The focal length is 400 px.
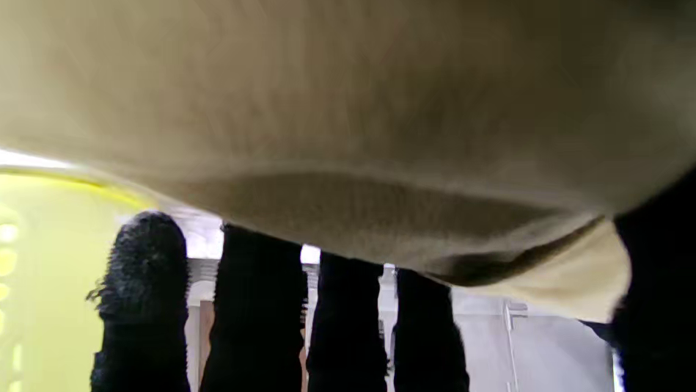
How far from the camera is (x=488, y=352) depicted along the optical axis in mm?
807

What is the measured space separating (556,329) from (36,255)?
3.317 feet

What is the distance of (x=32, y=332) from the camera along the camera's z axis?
0.703 ft

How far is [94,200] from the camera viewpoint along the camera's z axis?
26.9cm

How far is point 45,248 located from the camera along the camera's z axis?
0.770ft

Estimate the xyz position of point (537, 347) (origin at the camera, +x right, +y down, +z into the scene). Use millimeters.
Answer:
(421, 336, 882)

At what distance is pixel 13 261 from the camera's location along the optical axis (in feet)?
0.73

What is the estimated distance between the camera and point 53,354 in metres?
0.22

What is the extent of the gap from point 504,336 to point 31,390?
838 mm

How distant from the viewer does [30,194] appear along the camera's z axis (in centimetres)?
24.2

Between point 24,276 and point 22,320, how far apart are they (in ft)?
0.08

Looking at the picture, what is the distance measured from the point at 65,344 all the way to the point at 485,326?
30.57 inches

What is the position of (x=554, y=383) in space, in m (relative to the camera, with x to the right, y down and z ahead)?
(0.451, 0.409, 0.863)

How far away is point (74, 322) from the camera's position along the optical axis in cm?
23.1

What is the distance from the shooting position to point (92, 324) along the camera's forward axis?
23.8cm

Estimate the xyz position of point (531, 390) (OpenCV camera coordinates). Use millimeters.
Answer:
(382, 406, 822)
